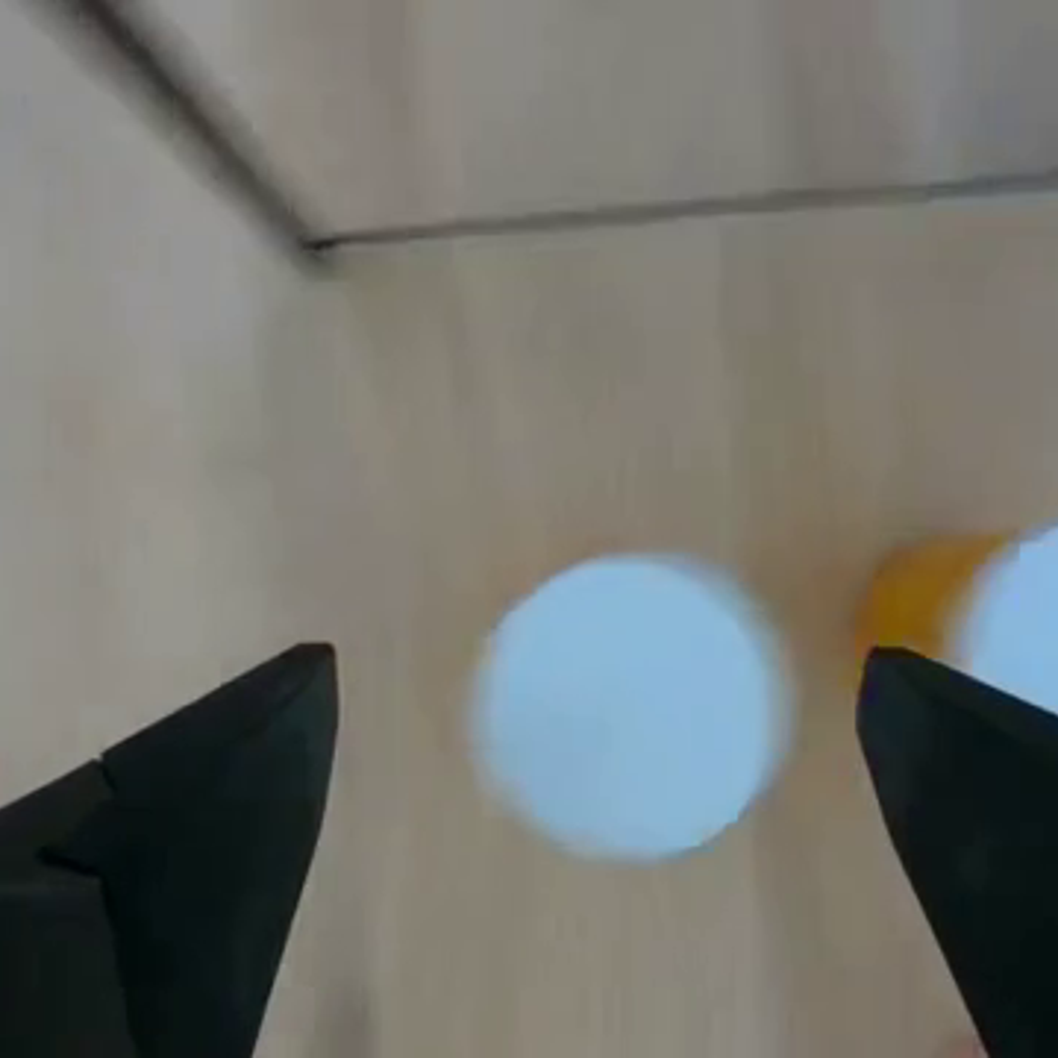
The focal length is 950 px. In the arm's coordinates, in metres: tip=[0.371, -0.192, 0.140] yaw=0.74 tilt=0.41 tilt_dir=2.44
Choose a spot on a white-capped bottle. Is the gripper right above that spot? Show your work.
White-capped bottle: at (627, 706)
Spot straight below the gripper: (592, 679)
Offset right in the image ≈ 0.006 m
Offset up in the image ≈ -0.004 m
Image right, in the arm's axes = (cos(yaw), sin(yaw)) = (cos(0.74), sin(0.74)) = (0.738, 0.674)
Image up, in the arm's axes = (-sin(yaw), cos(yaw)) = (-0.674, 0.738)
Move = offset right × image right + offset up × image up = 0.006 × (0.738, 0.674) + (-0.004) × (-0.674, 0.738) = (0.007, 0.001) m
Target = tip + move = (0.371, -0.192) + (0.007, 0.001) = (0.378, -0.191) m
Distance to move = √(0.007² + 0.001²) = 0.007 m
Lined up (within 0.02 m)? 0.007 < 0.02, so yes
